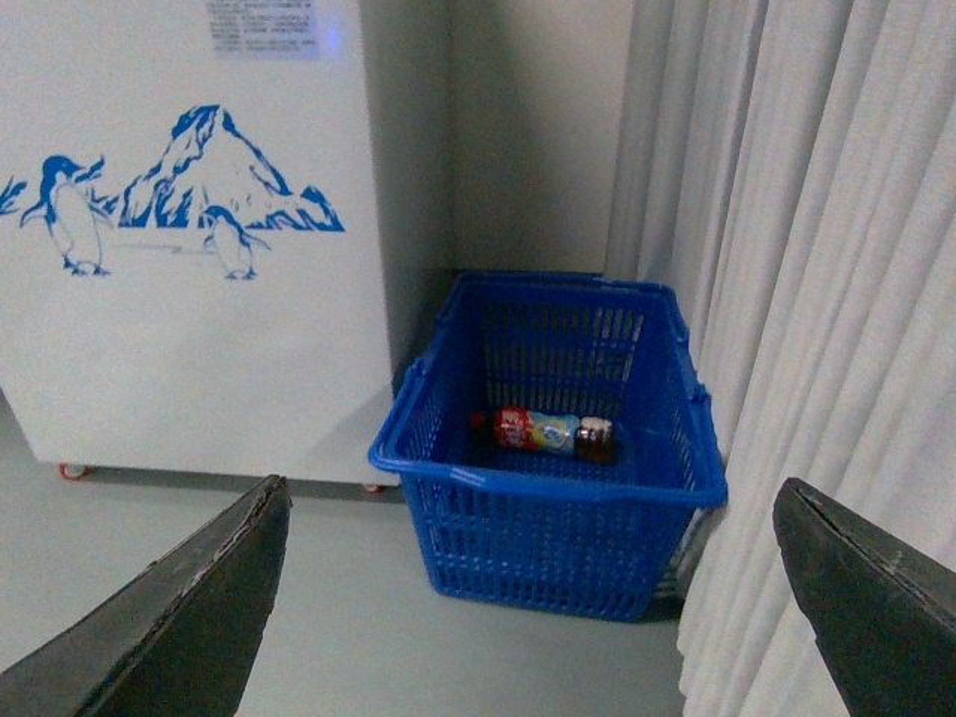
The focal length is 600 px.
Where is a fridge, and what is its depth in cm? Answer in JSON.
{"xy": [227, 208], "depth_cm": 63.7}
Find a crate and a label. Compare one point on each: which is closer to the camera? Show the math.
Crate: at (519, 529), depth ≈ 66.3 cm
Label: at (250, 29), depth ≈ 54.8 cm
Compare the depths: 54.8 < 66.3
Closer to the camera: label
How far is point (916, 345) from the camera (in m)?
0.312
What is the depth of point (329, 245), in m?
0.655
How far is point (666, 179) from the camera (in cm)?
81.3
